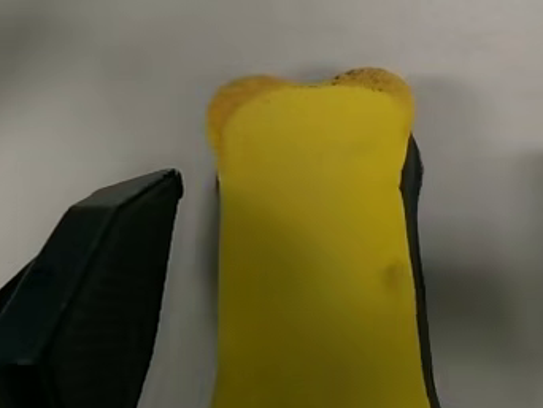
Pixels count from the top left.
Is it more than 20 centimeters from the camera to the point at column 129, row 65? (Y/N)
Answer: N
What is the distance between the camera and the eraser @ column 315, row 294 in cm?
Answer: 8.9 centimeters
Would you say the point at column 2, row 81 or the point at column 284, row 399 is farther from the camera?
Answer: the point at column 2, row 81
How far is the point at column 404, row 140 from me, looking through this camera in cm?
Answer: 9.7 centimeters
